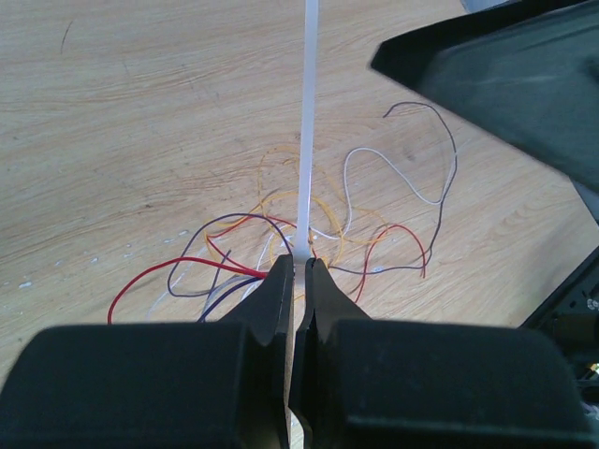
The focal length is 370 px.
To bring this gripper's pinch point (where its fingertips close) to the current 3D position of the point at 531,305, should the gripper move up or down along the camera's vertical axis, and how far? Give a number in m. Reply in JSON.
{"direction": "down", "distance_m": 0.095}

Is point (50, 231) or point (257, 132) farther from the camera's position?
point (257, 132)

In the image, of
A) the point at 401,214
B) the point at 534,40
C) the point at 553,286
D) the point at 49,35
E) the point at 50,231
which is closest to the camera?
the point at 534,40

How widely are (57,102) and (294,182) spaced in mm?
245

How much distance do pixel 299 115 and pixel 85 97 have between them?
230 mm

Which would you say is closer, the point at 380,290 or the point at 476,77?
the point at 476,77

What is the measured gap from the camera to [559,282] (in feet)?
1.80

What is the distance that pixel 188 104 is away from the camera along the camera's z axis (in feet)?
1.30

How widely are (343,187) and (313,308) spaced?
0.36m

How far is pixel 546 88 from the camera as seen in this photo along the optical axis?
92mm

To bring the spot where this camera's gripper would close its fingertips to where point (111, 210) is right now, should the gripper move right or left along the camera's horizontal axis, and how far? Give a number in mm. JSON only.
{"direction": "left", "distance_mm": 168}

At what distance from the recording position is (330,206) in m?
0.43

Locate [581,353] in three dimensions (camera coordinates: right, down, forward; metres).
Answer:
(0.365, 0.165, 0.469)

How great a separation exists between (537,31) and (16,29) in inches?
17.35

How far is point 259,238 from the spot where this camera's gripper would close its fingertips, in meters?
0.24

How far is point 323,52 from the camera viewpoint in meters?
0.49

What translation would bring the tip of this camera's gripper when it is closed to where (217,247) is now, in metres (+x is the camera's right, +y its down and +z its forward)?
(-0.076, 0.004, 0.215)

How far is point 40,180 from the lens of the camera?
32.0cm

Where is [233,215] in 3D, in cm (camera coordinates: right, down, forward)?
(-6.9, -1.0, 38.1)

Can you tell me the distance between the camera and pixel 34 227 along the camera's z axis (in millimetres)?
309

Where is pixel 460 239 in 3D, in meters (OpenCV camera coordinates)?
(0.217, 0.019, 0.494)

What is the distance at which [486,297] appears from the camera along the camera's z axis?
19.06 inches

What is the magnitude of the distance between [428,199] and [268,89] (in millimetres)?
253

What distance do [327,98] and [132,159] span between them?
251mm

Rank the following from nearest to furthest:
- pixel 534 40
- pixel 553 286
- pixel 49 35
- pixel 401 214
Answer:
pixel 534 40 < pixel 49 35 < pixel 401 214 < pixel 553 286

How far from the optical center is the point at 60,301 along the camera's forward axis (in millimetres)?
302

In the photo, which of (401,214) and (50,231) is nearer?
(50,231)
